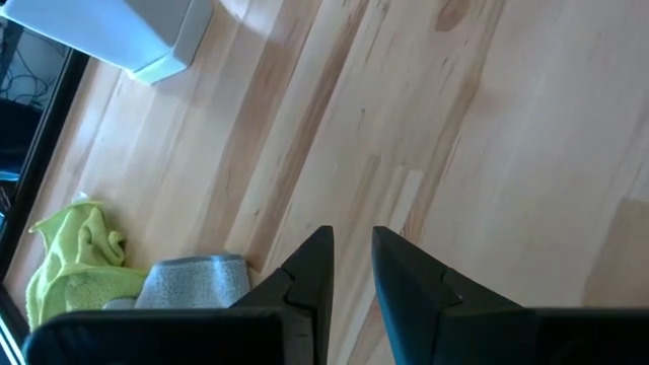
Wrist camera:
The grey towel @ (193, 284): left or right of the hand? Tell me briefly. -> The grey towel @ (193, 284) is positioned to the gripper's left.
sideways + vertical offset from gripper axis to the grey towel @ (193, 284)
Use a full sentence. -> It's 121 mm to the left and 114 mm down in the gripper's frame.
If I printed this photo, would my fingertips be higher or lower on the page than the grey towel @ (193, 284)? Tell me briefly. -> In the photo, the fingertips appear higher than the grey towel @ (193, 284).
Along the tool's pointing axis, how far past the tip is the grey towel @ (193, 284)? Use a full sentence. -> To be level with the grey towel @ (193, 284), the gripper must still advance 129 mm.
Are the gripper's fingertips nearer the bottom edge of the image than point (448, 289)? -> No.
